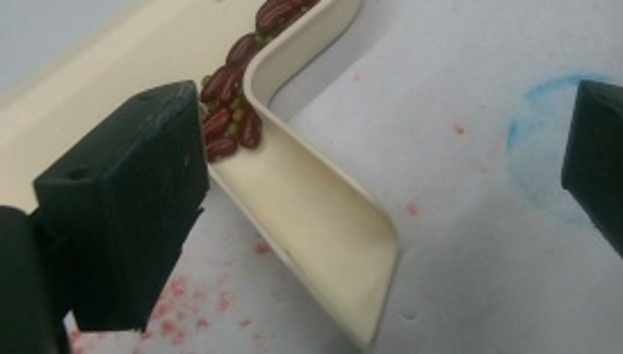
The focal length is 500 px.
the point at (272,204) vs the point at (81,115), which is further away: the point at (81,115)
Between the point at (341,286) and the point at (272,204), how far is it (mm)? 35 mm
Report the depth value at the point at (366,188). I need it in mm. 149 mm
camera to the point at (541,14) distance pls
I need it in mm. 157 mm
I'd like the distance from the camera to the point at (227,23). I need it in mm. 204 mm
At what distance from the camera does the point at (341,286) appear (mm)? 138 mm
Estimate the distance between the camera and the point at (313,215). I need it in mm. 151 mm
